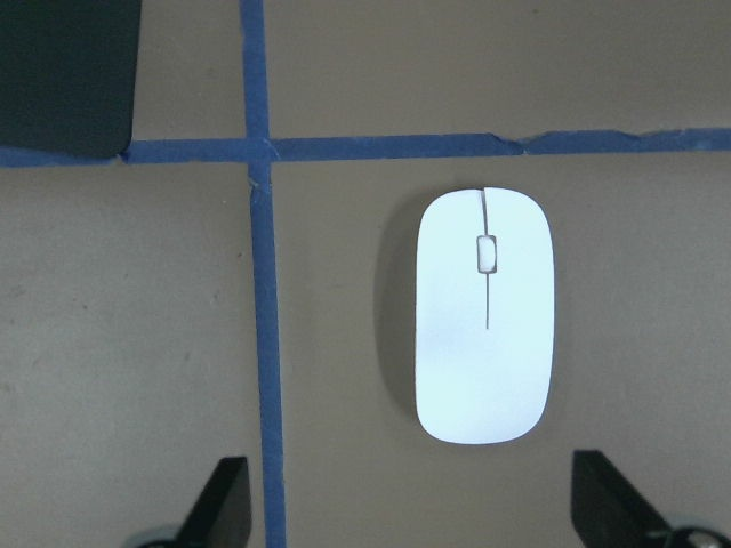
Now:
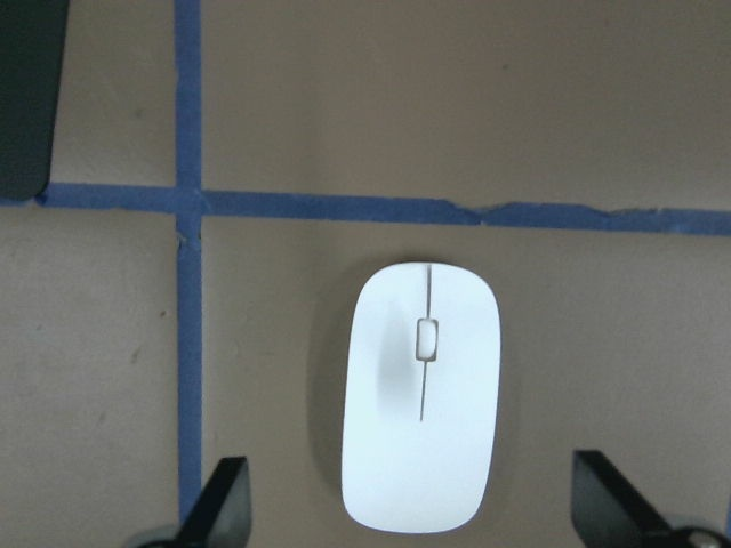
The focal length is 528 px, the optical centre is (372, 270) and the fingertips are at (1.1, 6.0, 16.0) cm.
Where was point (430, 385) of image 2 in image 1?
[493, 295]
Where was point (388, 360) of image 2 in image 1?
[453, 276]
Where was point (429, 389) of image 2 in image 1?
[493, 299]
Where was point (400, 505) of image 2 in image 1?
[471, 415]
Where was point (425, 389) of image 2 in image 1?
[489, 299]
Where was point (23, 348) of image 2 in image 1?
[111, 296]
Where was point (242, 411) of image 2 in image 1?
[316, 342]
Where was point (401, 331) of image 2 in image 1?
[462, 251]
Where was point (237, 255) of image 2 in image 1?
[304, 196]
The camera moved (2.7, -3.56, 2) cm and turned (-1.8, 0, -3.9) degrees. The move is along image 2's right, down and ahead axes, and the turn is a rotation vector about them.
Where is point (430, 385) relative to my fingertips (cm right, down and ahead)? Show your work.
Match in image 1: (493, 295)
Lens distortion: small
Corrected for the turn = (493, 295) rotated by (1.8, 0, 3.9) degrees = (491, 287)
Disparity in y = 287 - 385 = -98 px
Pixels from centre = 287 - 270 = 17 px
Depth = (focal length × move down - pixels from centre × move ahead) / disparity = (528 × (-3.56) - 17 × 2) / (-98) = (-1879.68 - 34) / (-98) = -1913.68 / (-98) = 19.5 cm
Right of the camera = (x - centre x) × depth / focal length = (430 - 372) × 19.5 / 528 = 2.1 cm
Down from the camera = (y - centre y) × depth / focal length = (385 - 270) × 19.5 / 528 = 4.2 cm
Offset = (right, down, depth) - fingertips = (2.1, 4.2, 19.5) - (1.1, 6.0, 16.0) = (1.0, -1.8, 3.5) cm
Between the fingers? no
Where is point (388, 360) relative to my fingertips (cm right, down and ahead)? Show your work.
Match in image 1: (453, 276)
Lens distortion: small
Corrected for the turn = (453, 276) rotated by (1.8, 0, 3.9) degrees = (453, 265)
Disparity in y = 265 - 360 = -95 px
Pixels from centre = 265 - 270 = -5 px
Depth = (focal length × move down - pixels from centre × move ahead) / disparity = (528 × (-3.56) - (-5) × 2) / (-95) = (-1879.68 - (-10)) / (-95) = -1869.68 / (-95) = 19.7 cm
Right of the camera = (x - centre x) × depth / focal length = (388 - 372) × 19.7 / 528 = 0.6 cm
Down from the camera = (y - centre y) × depth / focal length = (360 - 270) × 19.7 / 528 = 3.4 cm
Offset = (right, down, depth) - fingertips = (0.6, 3.4, 19.7) - (1.1, 6.0, 16.0) = (-0.5, -2.6, 3.7) cm
Between the fingers? no
